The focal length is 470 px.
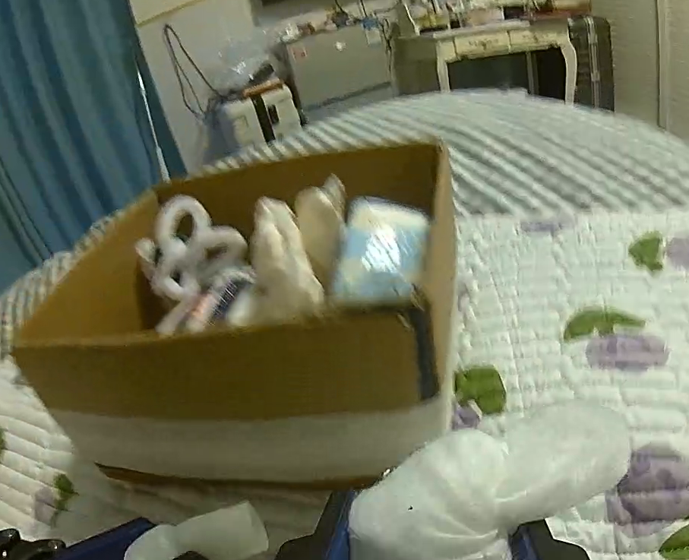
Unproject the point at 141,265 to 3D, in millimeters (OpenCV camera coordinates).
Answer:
(-144, -16, 313)

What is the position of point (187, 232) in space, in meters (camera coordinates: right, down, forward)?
(-0.110, -0.036, 0.314)

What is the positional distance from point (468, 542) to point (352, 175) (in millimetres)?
265

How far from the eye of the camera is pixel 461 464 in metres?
0.089

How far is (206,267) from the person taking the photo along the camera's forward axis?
300 millimetres

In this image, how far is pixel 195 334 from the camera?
0.161 metres

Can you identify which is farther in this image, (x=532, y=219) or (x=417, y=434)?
(x=532, y=219)

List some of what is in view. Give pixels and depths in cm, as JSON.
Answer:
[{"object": "blurred white plastic wad", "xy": [480, 501], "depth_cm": 8.2}]

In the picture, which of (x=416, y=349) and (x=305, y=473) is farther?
(x=305, y=473)

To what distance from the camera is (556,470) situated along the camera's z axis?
0.086m

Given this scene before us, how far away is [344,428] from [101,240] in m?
0.214

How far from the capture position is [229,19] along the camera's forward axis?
6.120ft

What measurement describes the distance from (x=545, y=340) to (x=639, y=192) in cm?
20.5

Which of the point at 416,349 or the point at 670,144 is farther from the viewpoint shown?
the point at 670,144

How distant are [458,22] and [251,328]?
2173mm

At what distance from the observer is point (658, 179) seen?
35.5cm

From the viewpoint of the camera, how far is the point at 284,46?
1704mm

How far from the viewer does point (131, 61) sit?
73.25 inches
